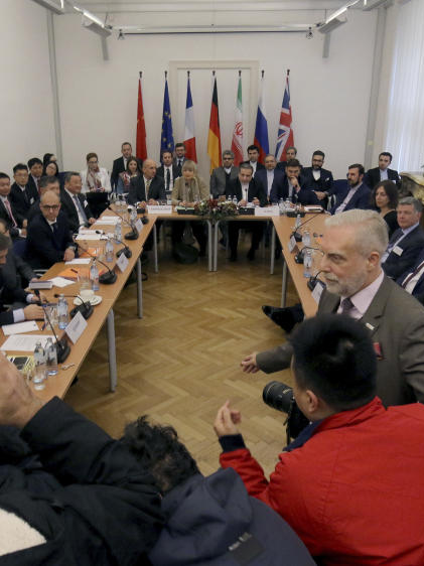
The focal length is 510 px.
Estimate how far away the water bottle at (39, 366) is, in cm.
273.6
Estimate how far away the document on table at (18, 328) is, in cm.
335.5
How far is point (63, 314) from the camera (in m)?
3.410
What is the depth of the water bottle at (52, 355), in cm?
284.4
